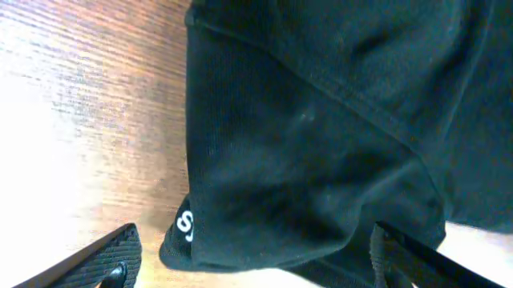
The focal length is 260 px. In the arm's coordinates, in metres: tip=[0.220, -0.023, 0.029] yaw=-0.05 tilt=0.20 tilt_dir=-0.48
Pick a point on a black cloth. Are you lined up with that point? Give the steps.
Black cloth: at (349, 104)
Where the gripper would land: (245, 192)
Offset right in the picture ≈ 0.052 m
Offset up in the picture ≈ 0.032 m
Picture right, in the arm's axes = (cos(yaw), sin(yaw)) = (cos(-0.05), sin(-0.05)) = (0.999, -0.050)
Picture up, in the arm's axes = (-sin(yaw), cos(yaw)) = (0.050, 0.999)
Move = offset right × picture right + offset up × picture up = 0.052 × (0.999, -0.050) + 0.032 × (0.050, 0.999) = (0.054, 0.029) m
New position = tip + move = (0.220, -0.023) + (0.054, 0.029) = (0.274, 0.006) m
Distance to move = √(0.054² + 0.029²) = 0.061 m
Lined up (within 0.02 m)? 0.061 ≥ 0.02, so no
